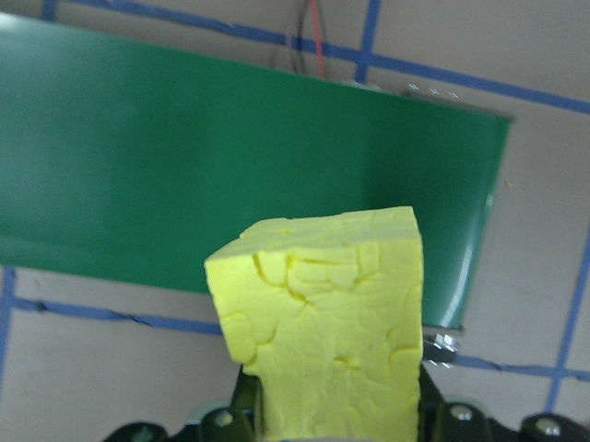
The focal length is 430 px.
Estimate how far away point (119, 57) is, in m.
0.25
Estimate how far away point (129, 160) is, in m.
0.26
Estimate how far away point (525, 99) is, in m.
0.35
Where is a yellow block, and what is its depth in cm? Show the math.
Location: (322, 313)
Edge pixels: (226, 341), (421, 322)
Size in pixels = √((421 − 226)² + (341 − 322)²) = 196 px
True size ≈ 5.6 cm
Distance = focal length × true size ÷ size in pixels = 430 × 5.6 ÷ 196 = 12.3 cm
